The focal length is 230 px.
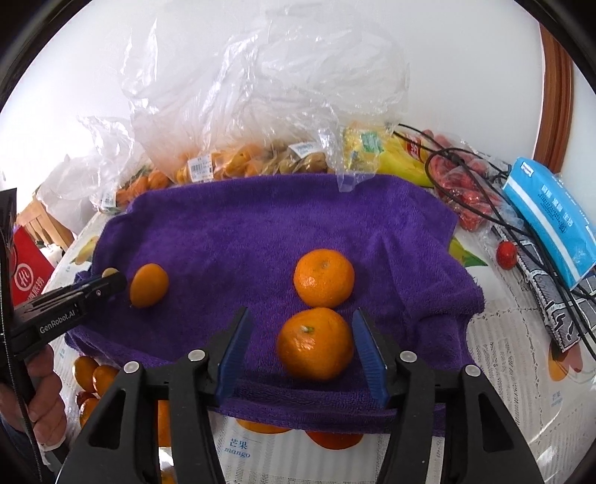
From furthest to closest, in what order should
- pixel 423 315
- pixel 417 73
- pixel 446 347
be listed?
1. pixel 417 73
2. pixel 423 315
3. pixel 446 347

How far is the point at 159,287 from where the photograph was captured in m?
0.164

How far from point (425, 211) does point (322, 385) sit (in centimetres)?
16.6

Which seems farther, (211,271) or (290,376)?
(211,271)

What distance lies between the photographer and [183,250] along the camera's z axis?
0.219m

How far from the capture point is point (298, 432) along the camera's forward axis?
105mm

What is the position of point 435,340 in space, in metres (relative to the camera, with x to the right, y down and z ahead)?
(0.074, 0.048, 0.106)

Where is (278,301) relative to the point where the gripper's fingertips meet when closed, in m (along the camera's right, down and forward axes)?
(-0.019, -0.001, 0.038)

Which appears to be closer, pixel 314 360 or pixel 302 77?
pixel 314 360

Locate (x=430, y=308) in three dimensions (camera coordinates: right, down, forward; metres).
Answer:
(0.075, 0.033, 0.118)

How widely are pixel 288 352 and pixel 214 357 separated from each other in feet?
0.152

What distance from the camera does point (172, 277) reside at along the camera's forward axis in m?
0.194

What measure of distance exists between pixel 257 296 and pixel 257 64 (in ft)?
0.734

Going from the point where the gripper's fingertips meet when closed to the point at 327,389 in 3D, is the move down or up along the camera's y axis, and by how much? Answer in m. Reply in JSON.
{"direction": "down", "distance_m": 0.044}

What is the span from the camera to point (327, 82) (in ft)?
0.592

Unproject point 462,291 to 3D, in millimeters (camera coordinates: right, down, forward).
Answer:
(91, 22, 106)

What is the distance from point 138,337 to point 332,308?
0.163 m

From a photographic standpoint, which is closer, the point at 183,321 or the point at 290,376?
the point at 290,376

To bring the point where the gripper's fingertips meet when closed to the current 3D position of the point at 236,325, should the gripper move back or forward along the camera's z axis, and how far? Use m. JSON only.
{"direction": "back", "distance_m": 0.035}

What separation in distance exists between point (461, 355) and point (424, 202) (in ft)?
0.482

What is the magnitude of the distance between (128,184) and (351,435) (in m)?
0.436

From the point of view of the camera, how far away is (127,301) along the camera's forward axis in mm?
175

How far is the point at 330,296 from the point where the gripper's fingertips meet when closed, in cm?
2.3

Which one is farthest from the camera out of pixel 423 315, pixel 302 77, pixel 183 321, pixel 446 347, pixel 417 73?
pixel 417 73

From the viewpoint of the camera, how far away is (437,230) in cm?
18.0

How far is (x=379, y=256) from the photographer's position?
0.182m

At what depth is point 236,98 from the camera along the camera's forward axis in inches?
8.20
